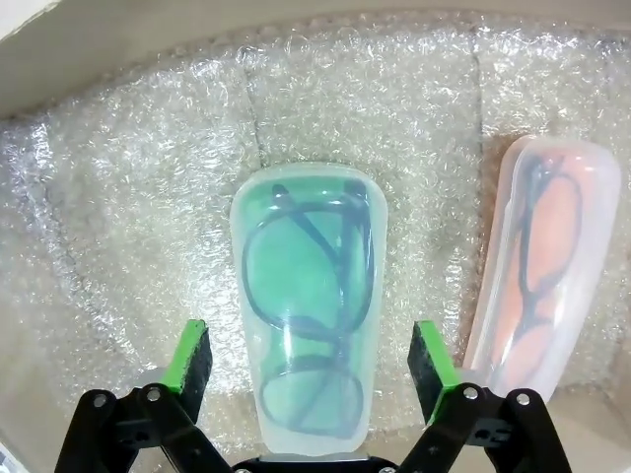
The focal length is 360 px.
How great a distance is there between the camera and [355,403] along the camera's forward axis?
0.167 m

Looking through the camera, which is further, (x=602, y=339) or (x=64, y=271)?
(x=602, y=339)

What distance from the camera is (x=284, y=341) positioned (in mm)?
147

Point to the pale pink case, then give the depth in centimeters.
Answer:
[542,267], 13.8 centimeters

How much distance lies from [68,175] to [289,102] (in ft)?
0.357

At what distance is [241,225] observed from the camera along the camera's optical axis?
0.135 m

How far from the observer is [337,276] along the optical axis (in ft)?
0.442

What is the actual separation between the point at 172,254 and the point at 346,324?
0.088m

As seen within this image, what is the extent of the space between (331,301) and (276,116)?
0.252 ft

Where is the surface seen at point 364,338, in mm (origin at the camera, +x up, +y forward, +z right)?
(-42, 152, 21)

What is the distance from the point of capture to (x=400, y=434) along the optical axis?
0.209m

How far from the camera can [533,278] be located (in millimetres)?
141

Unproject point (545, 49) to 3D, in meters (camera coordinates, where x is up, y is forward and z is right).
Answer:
(0.086, 0.117, 0.101)

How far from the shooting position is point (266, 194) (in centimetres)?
12.9

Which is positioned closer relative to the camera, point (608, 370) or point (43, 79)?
point (43, 79)

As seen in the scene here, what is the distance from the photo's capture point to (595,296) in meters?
0.166

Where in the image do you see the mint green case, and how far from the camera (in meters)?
[308, 306], 0.139 meters

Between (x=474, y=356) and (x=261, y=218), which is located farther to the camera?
(x=474, y=356)

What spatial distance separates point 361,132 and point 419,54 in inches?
1.61
